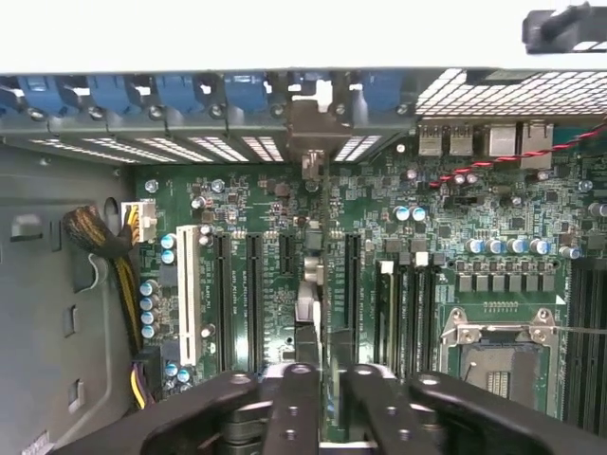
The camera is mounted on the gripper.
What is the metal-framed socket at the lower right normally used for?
Holding a computer's processor
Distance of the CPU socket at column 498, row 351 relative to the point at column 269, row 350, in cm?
14.7 cm
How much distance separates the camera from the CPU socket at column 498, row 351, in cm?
23.8 cm
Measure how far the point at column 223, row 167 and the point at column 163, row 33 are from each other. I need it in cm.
15.4 cm
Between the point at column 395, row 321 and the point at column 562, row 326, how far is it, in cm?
10.2 cm
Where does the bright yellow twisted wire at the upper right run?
It's red, not yellow; it runs past the metal ports.
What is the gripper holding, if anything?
A thin card, seen edge-on
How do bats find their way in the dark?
Many bats make high-pitched sounds and listen for the echoes.
